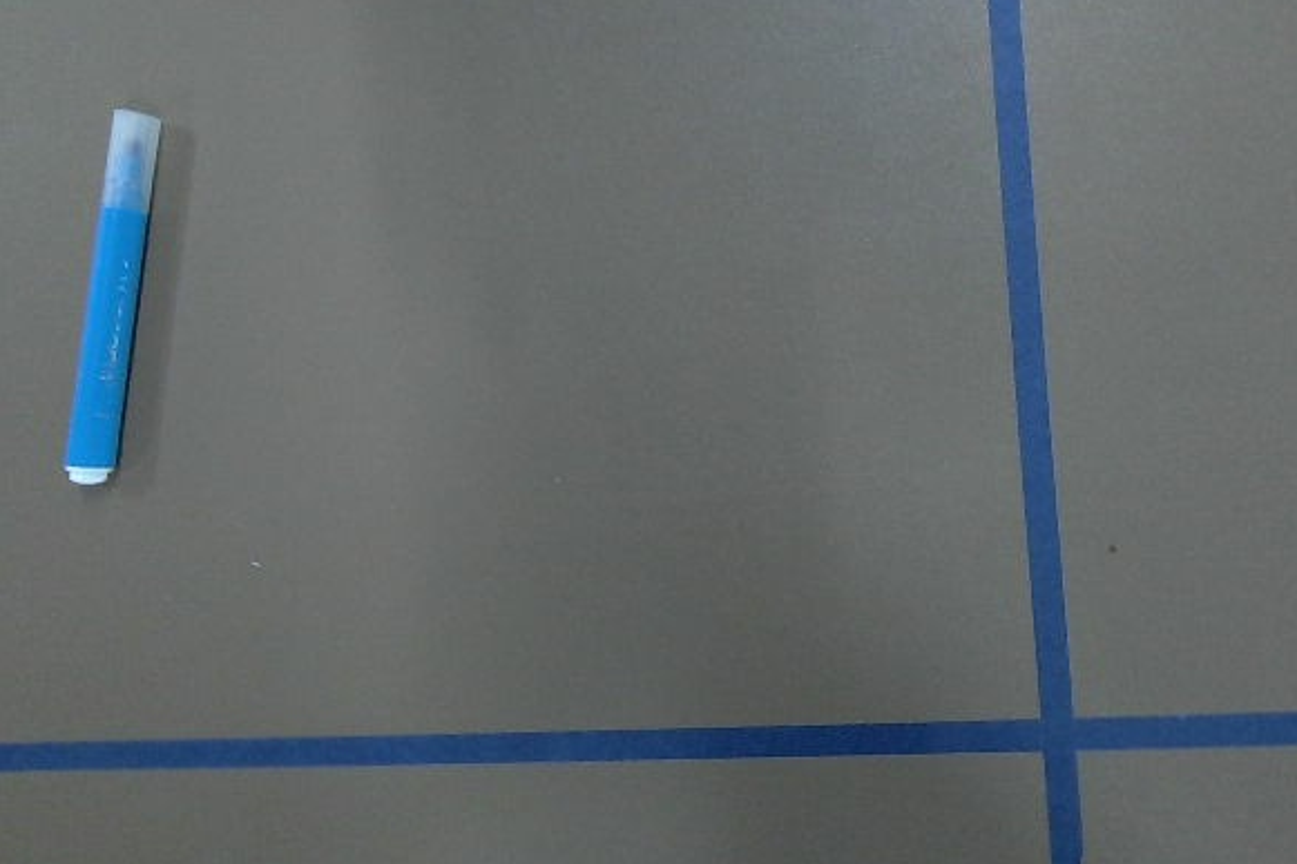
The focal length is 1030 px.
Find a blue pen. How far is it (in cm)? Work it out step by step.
Position in the image: (99, 402)
Endpoints: (88, 482), (136, 112)
Size in the image = sqrt((136 - 88)^2 + (482 - 112)^2) = 373 px
True size: about 13.3 cm
Depth = focal length * true size / size in the image = 1030 * 13.3 / 373 = 36.7 cm
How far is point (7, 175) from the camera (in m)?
0.39
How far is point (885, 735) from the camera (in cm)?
33.1
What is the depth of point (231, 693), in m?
0.36
